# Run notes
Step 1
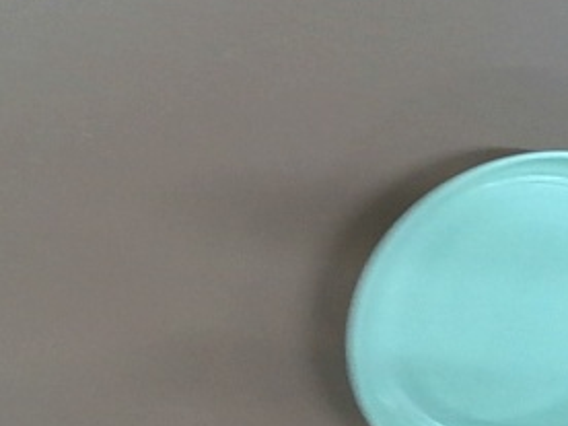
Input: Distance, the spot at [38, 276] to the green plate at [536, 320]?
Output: about 28.0 centimeters
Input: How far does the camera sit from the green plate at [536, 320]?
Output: about 45.6 centimeters
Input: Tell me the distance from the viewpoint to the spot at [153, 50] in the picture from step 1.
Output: about 40.9 centimeters
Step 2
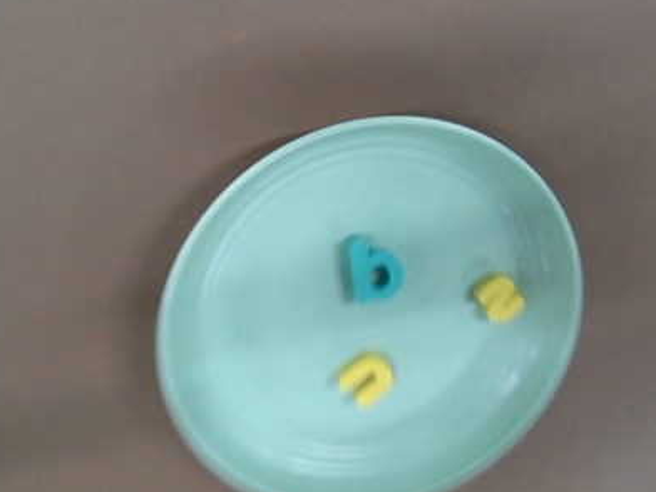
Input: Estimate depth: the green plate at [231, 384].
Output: about 30.3 centimeters
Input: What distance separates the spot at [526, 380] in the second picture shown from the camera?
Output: about 32.8 centimeters
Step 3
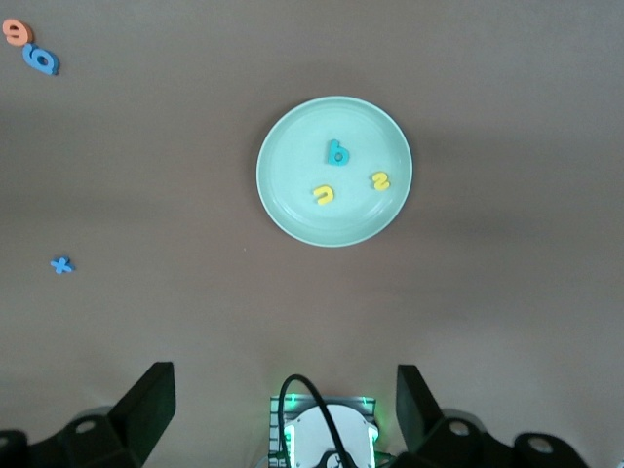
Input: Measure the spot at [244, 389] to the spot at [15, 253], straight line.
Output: about 42.5 centimeters
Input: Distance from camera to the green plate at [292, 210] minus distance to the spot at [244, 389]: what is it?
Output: about -16.8 centimeters
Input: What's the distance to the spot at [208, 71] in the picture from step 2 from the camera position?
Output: about 26.9 centimeters
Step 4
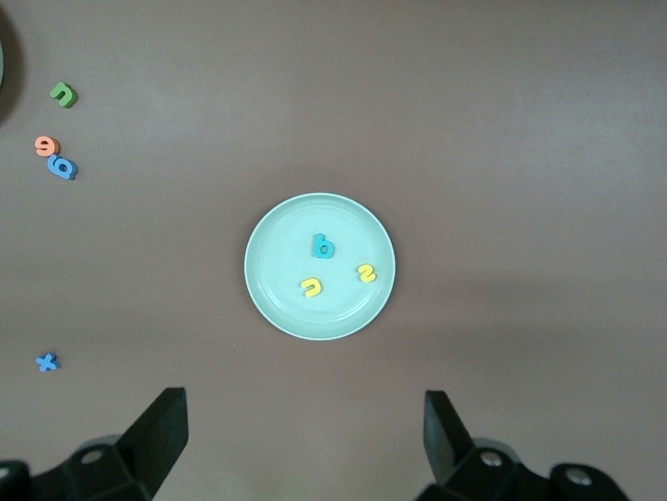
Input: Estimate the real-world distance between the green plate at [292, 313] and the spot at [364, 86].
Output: about 31.6 centimeters
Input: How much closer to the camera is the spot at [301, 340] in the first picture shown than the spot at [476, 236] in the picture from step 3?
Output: 9.9 centimeters
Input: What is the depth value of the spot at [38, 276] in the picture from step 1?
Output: about 43.3 centimeters
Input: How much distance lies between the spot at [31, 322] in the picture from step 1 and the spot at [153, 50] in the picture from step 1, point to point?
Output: about 16.6 centimeters
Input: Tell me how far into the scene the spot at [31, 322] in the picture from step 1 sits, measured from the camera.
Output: about 43.9 centimeters
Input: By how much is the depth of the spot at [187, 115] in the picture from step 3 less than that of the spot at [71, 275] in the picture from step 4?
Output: 9.4 centimeters
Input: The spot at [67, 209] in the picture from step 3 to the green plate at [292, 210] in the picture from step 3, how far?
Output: about 31.4 centimeters
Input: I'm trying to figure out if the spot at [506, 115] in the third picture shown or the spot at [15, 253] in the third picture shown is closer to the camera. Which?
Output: the spot at [506, 115] in the third picture shown
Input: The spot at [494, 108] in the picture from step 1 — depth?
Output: about 43.0 centimeters
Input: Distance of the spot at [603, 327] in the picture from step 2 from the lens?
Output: about 34.8 centimeters
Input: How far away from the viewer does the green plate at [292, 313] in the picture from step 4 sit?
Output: about 55.9 centimeters
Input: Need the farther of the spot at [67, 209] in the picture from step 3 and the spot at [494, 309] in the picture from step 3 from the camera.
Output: the spot at [494, 309] in the picture from step 3
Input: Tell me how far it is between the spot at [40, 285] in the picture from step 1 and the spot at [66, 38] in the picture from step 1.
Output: about 13.5 centimeters
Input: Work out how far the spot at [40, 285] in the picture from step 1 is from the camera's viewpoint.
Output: about 43.4 centimeters
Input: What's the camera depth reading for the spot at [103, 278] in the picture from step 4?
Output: about 56.2 centimeters
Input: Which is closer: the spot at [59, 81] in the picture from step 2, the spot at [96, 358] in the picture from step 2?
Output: the spot at [59, 81] in the picture from step 2
